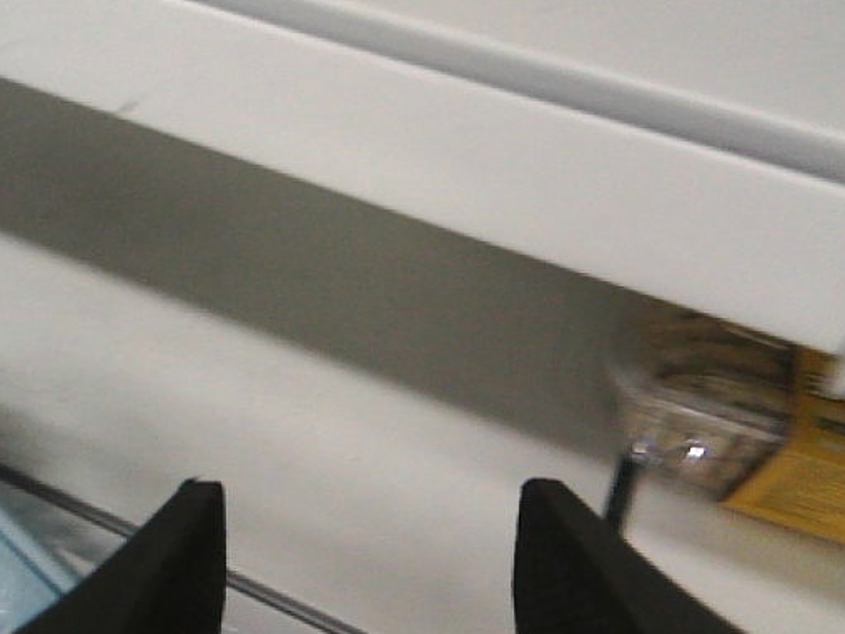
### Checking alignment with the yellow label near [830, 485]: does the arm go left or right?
right

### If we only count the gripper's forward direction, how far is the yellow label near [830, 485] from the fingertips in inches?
8.3 in

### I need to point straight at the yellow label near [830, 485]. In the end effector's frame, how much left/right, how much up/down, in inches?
right: 7.9 in and down: 4.7 in

